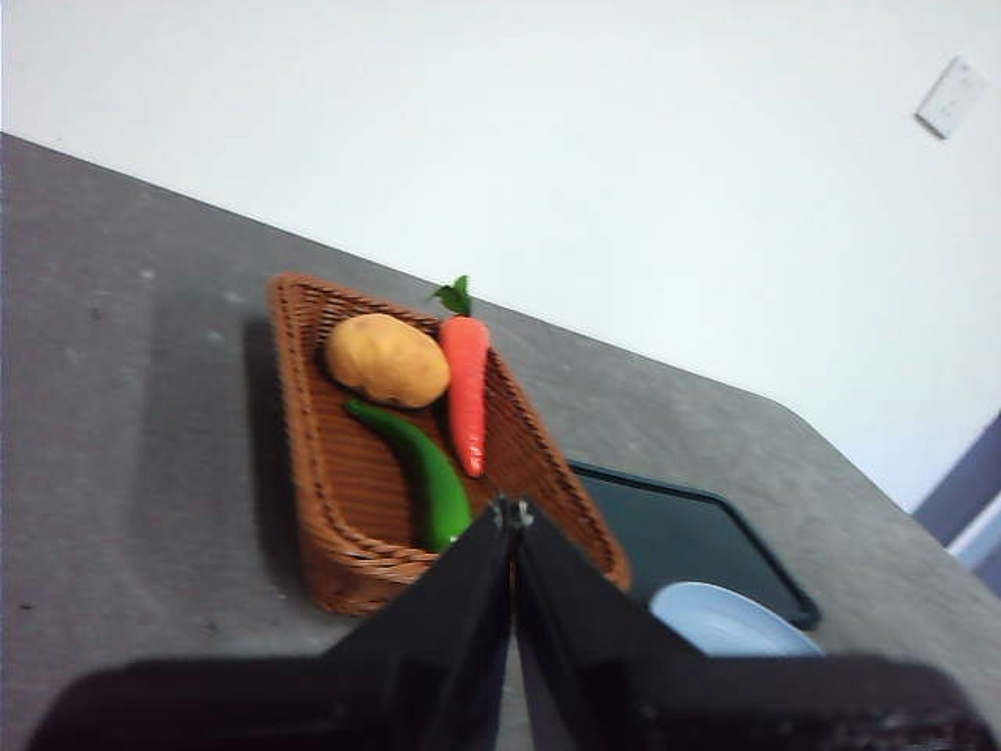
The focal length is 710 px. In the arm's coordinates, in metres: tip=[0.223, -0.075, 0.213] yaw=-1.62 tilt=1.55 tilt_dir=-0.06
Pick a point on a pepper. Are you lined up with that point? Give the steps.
Pepper: pixel (419, 471)
Where the gripper would land if lowered straight down: below the picture
Offset right in the picture: about 0.017 m
Offset up in the picture: about 0.283 m
Picture right, in the arm's axes = (cos(yaw), sin(yaw)) = (cos(-1.62), sin(-1.62)) = (-0.049, -0.999)
Picture up, in the arm's axes = (-sin(yaw), cos(yaw)) = (0.999, -0.049)
Move = offset right * picture right + offset up * picture up = 0.017 * (-0.049, -0.999) + 0.283 * (0.999, -0.049) = (0.282, -0.031) m
New position = tip + move = (0.223, -0.075) + (0.282, -0.031) = (0.505, -0.106) m
Distance to move = sqrt(0.282^2 + (-0.031)^2) = 0.284 m
Lined up (within 0.02 m)? 0.284 >= 0.02, so no
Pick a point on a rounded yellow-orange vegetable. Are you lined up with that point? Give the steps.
Rounded yellow-orange vegetable: pixel (387, 357)
Where the gripper would land if lowered straight down: below the picture
Offset right in the picture: about -0.032 m
Offset up in the picture: about 0.363 m
Picture right, in the arm's axes = (cos(yaw), sin(yaw)) = (cos(-1.62), sin(-1.62)) = (-0.049, -0.999)
Picture up, in the arm's axes = (-sin(yaw), cos(yaw)) = (0.999, -0.049)
Move = offset right * picture right + offset up * picture up = -0.032 * (-0.049, -0.999) + 0.363 * (0.999, -0.049) = (0.364, 0.014) m
New position = tip + move = (0.223, -0.075) + (0.364, 0.014) = (0.587, -0.061) m
Distance to move = sqrt(0.364^2 + 0.014^2) = 0.364 m
Lined up (within 0.02 m)? 0.364 >= 0.02, so no
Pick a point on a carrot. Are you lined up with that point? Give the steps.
Carrot: pixel (466, 393)
Where the gripper would land if lowered straight down: below the picture
Offset right in the picture: about 0.032 m
Offset up in the picture: about 0.381 m
Picture right, in the arm's axes = (cos(yaw), sin(yaw)) = (cos(-1.62), sin(-1.62)) = (-0.049, -0.999)
Picture up, in the arm's axes = (-sin(yaw), cos(yaw)) = (0.999, -0.049)
Move = offset right * picture right + offset up * picture up = 0.032 * (-0.049, -0.999) + 0.381 * (0.999, -0.049) = (0.379, -0.051) m
New position = tip + move = (0.223, -0.075) + (0.379, -0.051) = (0.602, -0.126) m
Distance to move = sqrt(0.379^2 + (-0.051)^2) = 0.382 m
Lined up (within 0.02 m)? 0.382 >= 0.02, so no
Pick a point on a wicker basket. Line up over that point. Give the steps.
Wicker basket: pixel (337, 518)
Where the gripper would land if lowered straight down: below the picture
Offset right in the picture: about -0.021 m
Offset up in the picture: about 0.166 m
Picture right, in the arm's axes = (cos(yaw), sin(yaw)) = (cos(-1.62), sin(-1.62)) = (-0.049, -0.999)
Picture up, in the arm's axes = (-sin(yaw), cos(yaw)) = (0.999, -0.049)
Move = offset right * picture right + offset up * picture up = -0.021 * (-0.049, -0.999) + 0.166 * (0.999, -0.049) = (0.167, 0.013) m
New position = tip + move = (0.223, -0.075) + (0.167, 0.013) = (0.390, -0.062) m
Distance to move = sqrt(0.167^2 + 0.013^2) = 0.168 m
Lined up before the move (within 0.02 m)? 0.168 >= 0.02, so no
